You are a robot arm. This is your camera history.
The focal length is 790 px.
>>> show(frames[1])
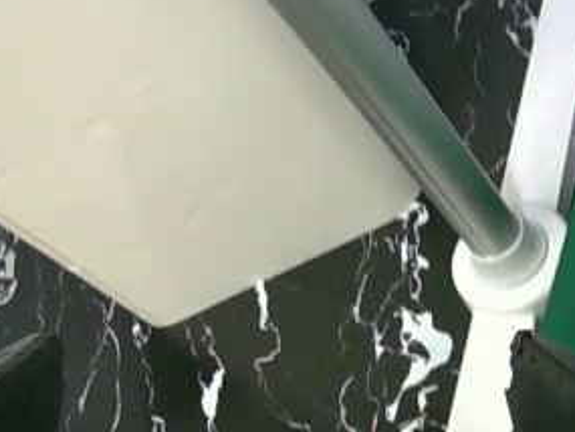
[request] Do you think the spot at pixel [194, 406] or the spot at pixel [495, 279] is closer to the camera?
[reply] the spot at pixel [495, 279]
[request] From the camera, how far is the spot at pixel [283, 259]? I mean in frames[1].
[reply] about 0.444 meters
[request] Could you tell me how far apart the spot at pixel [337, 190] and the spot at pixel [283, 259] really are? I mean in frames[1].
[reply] about 0.059 meters
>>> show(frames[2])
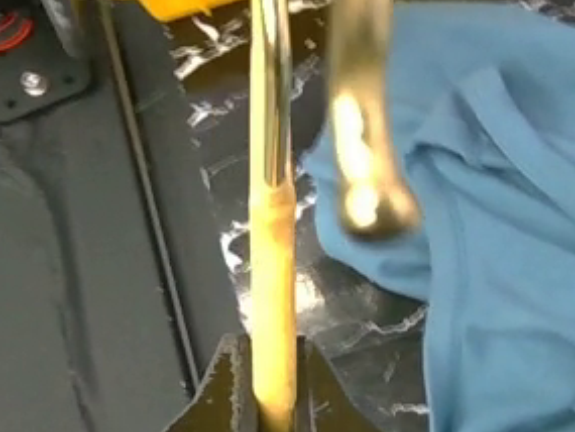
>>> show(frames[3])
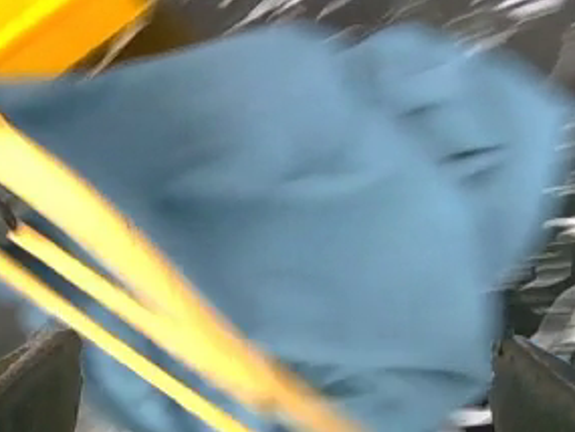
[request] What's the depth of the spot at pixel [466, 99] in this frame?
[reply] about 0.390 meters
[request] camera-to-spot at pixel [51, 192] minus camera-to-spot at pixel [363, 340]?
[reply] about -0.154 meters
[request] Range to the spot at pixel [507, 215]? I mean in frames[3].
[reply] about 0.384 meters
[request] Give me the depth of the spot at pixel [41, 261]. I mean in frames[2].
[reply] about 0.455 meters
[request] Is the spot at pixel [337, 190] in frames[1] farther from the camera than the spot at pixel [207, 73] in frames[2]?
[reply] no
